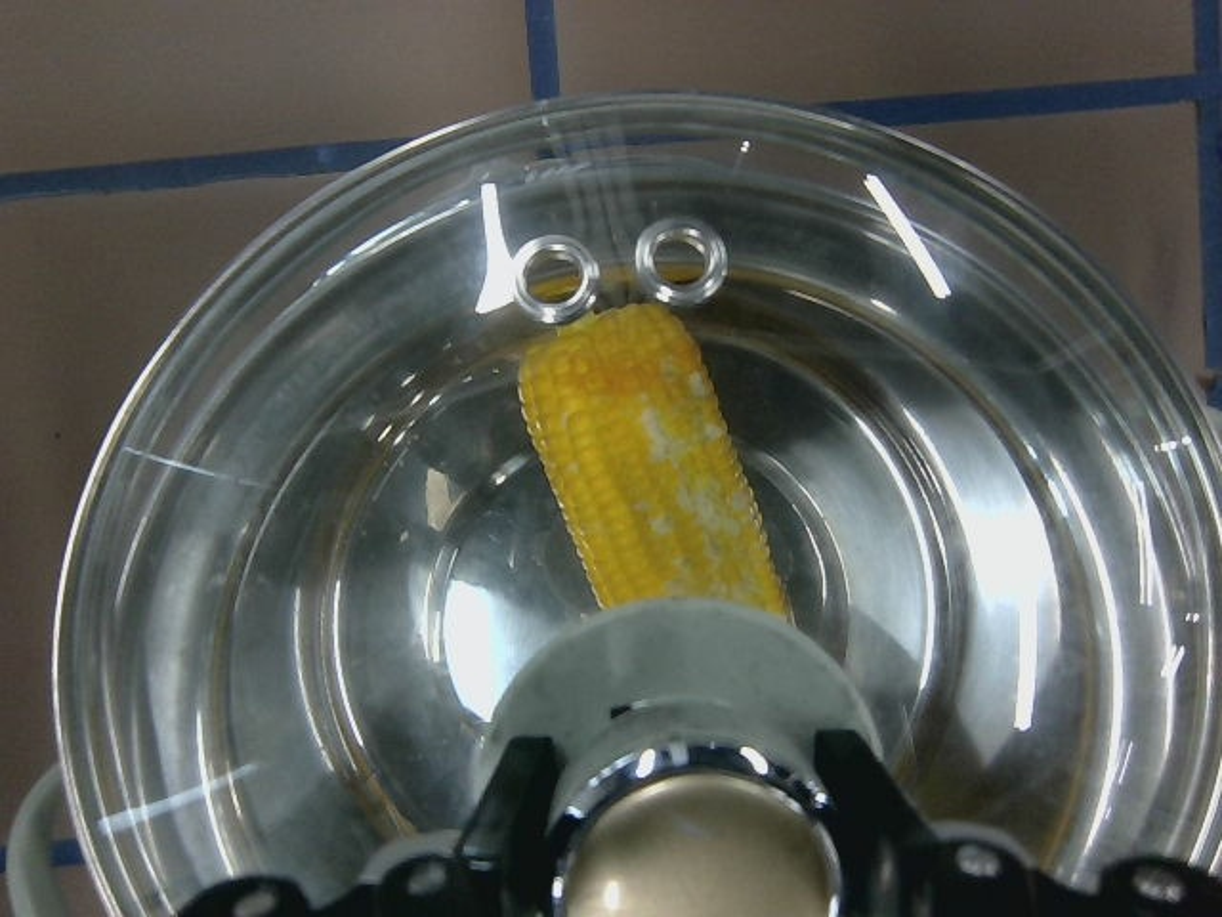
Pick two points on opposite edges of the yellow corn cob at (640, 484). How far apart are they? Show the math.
Real span ≈ 4.9 cm
Edge pixels: (563, 514), (734, 449)
Span in pixels = √((734 − 563)² + (514 − 449)²) = 183 px
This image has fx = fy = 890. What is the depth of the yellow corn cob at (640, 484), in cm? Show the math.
Distance from the camera = focal length × real span / span in pixels = 890 × 4.9 / 183 = 23.8 cm
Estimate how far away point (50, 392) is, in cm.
31.1
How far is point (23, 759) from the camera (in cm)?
32.1
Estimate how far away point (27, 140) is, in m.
0.303
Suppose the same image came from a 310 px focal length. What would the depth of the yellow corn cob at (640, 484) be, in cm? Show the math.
Distance from the camera = focal length × real span / span in pixels = 310 × 4.9 / 183 = 8.3 cm
